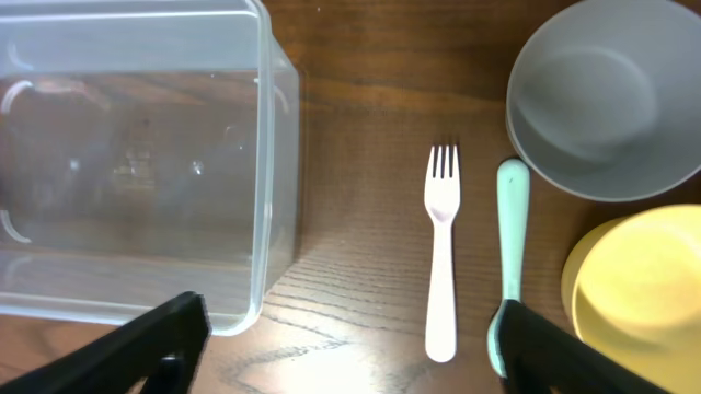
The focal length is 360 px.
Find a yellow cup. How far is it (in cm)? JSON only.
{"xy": [631, 274], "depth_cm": 24.7}
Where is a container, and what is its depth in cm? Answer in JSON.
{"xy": [149, 85], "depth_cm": 30.1}
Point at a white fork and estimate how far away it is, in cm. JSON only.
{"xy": [441, 192], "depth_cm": 26.4}
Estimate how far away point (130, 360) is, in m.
0.065
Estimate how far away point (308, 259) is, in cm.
28.4
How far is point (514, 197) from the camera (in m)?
0.255
